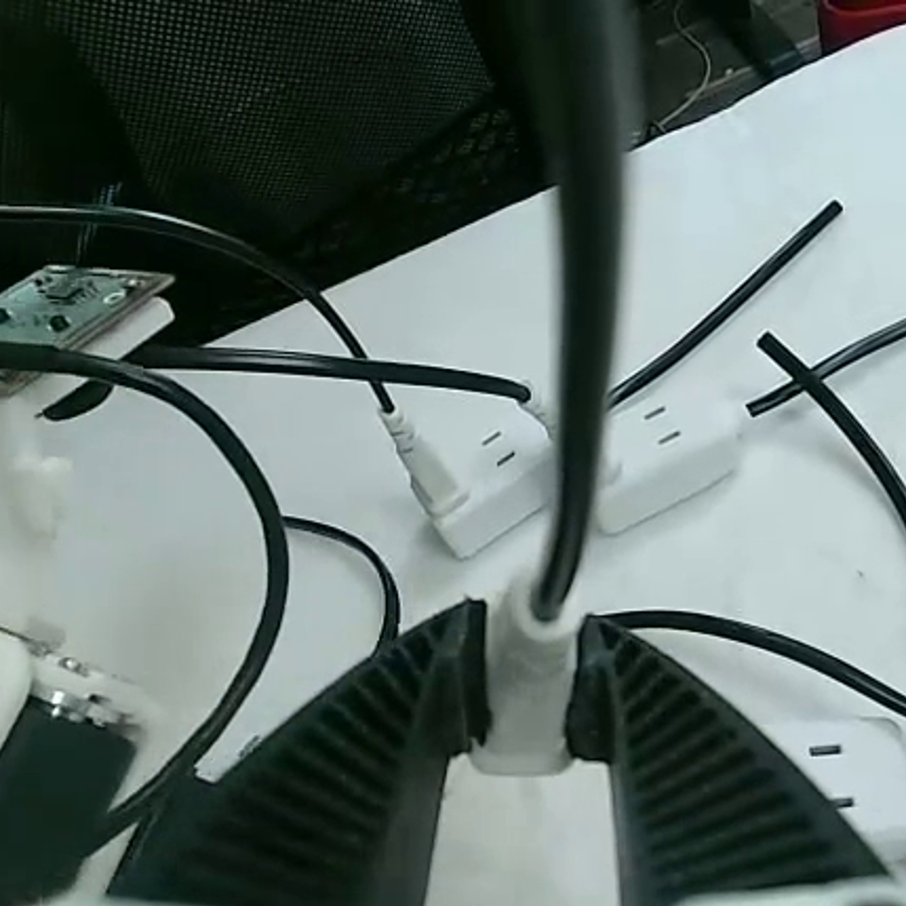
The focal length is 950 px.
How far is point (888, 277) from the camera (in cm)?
31.2
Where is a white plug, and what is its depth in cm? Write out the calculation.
Pixel: (525, 725)
Opposite edges: (487, 670), (573, 677)
Span in pixels = √((573 - 487)² + (677 - 670)²) = 86 px
Actual span ≈ 1.1 cm
Distance from the camera = focal length · actual span / span in pixels = 950 · 1.1 / 86 = 12.2 cm
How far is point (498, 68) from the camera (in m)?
0.639
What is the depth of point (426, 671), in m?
0.115
